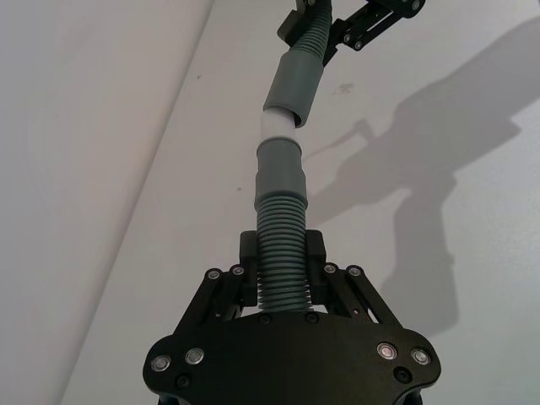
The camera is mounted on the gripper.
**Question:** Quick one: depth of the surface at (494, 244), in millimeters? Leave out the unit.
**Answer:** 289

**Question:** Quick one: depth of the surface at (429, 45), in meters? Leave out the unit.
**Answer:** 0.412

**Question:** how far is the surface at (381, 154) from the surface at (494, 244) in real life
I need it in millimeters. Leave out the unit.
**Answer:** 141

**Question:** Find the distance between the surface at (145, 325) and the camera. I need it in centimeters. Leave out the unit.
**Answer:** 33.1

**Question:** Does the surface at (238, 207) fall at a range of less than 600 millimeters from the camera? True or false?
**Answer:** True

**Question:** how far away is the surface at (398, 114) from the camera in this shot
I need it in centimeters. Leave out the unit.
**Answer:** 38.4

